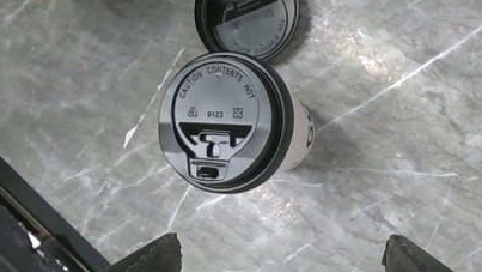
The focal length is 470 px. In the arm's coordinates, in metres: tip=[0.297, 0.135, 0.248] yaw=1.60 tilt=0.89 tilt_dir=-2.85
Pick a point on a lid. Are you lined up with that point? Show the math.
Lid: pixel (246, 2)
Where the gripper would land if it went straight down: (389, 200)
Gap right in the picture: about -0.117 m
Gap up in the picture: about 0.166 m
Picture right, in the arm's axes = (cos(yaw), sin(yaw)) = (cos(1.60), sin(1.60)) = (-0.029, 1.000)
Picture up, in the arm's axes = (-sin(yaw), cos(yaw)) = (-1.000, -0.029)
Move = gap right * picture right + gap up * picture up = -0.117 * (-0.029, 1.000) + 0.166 * (-1.000, -0.029) = (-0.163, -0.122) m
Goal = tip + move = (0.297, 0.135) + (-0.163, -0.122) = (0.134, 0.013) m
Distance to move = sqrt((-0.163)^2 + (-0.122)^2) = 0.204 m
Lined up (within 0.02 m)? 0.204 >= 0.02, so no
